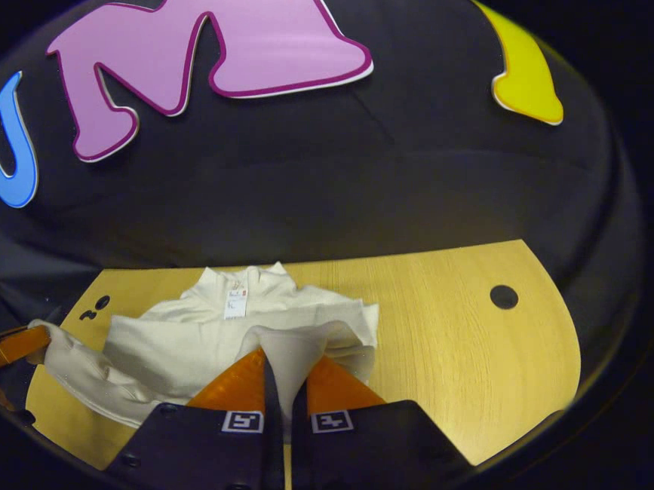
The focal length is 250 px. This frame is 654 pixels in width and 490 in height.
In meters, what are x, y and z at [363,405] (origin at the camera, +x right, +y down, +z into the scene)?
(0.020, 0.075, 0.080)

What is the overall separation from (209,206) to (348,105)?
243 mm

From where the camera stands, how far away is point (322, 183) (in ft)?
0.979

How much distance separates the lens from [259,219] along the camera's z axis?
1.130 feet

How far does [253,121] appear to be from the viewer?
0.218m

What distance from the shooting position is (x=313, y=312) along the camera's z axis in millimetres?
343

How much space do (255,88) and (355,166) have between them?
154mm

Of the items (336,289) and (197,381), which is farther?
(336,289)

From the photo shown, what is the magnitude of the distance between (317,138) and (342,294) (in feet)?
0.880

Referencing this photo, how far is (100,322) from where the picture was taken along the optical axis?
0.342 metres

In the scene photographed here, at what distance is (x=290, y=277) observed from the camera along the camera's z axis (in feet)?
1.352

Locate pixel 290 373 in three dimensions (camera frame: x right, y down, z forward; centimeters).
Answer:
(-1.5, 7.3, 10.4)

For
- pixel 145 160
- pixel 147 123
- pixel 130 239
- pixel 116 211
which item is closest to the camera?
pixel 147 123

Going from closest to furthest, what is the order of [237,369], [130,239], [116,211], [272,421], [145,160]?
[272,421]
[237,369]
[145,160]
[116,211]
[130,239]

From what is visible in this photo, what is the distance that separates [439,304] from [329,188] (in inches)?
10.16

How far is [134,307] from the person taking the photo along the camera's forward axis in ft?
1.262

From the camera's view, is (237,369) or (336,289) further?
(336,289)

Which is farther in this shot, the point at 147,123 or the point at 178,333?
the point at 178,333

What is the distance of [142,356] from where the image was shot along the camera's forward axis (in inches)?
10.12

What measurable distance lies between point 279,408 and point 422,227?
361mm

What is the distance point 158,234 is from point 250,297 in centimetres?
21.2

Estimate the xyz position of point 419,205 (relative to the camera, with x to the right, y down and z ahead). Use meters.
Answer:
(0.140, -0.064, 0.337)

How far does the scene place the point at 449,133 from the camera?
0.798ft
